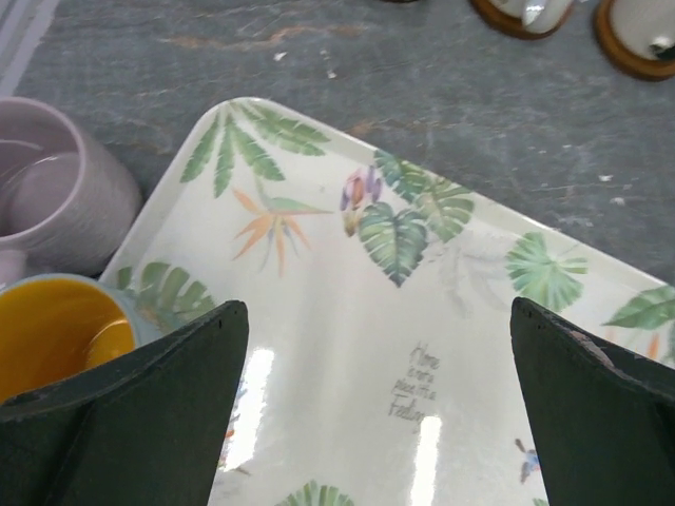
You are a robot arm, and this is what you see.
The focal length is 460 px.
- Depth reading at the leaf-print tray at (403, 348), in m? Leave out the unit.
= 0.339
- How far does pixel (468, 407) lie from the point of view of this shot, in m? Leave out the unit.
= 0.331
- how far between the pale pink mug at (24, 179) and the leaf-print tray at (403, 348)
Measure in m. Leave out the unit.
= 0.302
- What's the camera depth reading for the pale pink mug at (24, 179), in m? Leave out the unit.
= 0.351
- Say the depth of pixel (577, 201). Measure in m. Leave out the unit.
= 0.390
- Estimate the distance between the camera and pixel (33, 20). Measure in m. Leave out the unit.
= 0.402
